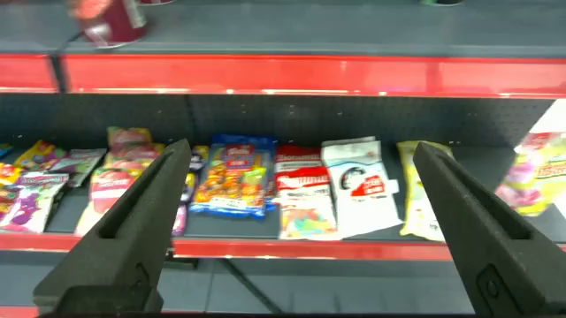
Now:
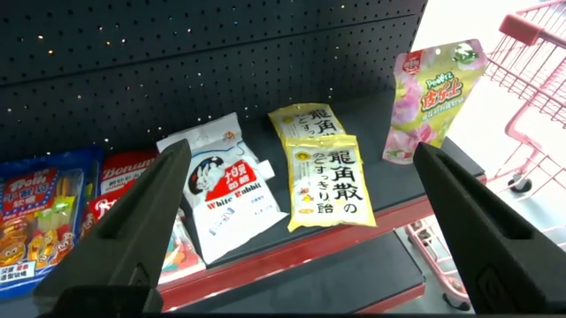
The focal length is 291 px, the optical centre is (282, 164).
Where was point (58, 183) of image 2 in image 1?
[256, 156]
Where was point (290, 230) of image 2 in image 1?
[402, 234]
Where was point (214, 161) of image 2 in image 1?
[359, 170]
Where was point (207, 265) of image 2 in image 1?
[342, 238]
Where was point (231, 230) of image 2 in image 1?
[362, 221]
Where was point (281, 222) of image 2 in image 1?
[397, 226]
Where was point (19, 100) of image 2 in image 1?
[251, 100]
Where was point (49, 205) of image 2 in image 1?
[251, 169]
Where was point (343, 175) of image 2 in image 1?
hidden
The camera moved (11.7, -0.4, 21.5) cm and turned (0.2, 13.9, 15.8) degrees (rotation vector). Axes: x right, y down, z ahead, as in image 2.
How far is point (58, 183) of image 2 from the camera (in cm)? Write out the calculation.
In image 1: (256, 156)
Lens distortion: small
With the camera's turn undone = (256, 156) rotated by (-0.2, -13.9, -15.8) degrees = (182, 174)
Disparity in x = 182 - 58 = 124 px
Pixels from centre = 182 - 282 = -100 px
Depth = (focal length × move right - pixels from centre × move ahead) / disparity = (291 × 11.7 - (-100) × 21.5) / 124 = (3404.7 - (-2150)) / 124 = 5554.7 / 124 = 44.8 cm
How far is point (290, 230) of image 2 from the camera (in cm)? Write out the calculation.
In image 1: (402, 234)
Lens distortion: small
With the camera's turn undone = (402, 234) rotated by (-0.2, -13.9, -15.8) degrees = (340, 206)
Disparity in x = 340 - 290 = 50 px
Pixels from centre = 340 - 282 = 58 px
Depth = (focal length × move right - pixels from centre × move ahead) / disparity = (291 × 11.7 - 58 × 21.5) / 50 = (3404.7 - 1247) / 50 = 2157.7 / 50 = 43.2 cm
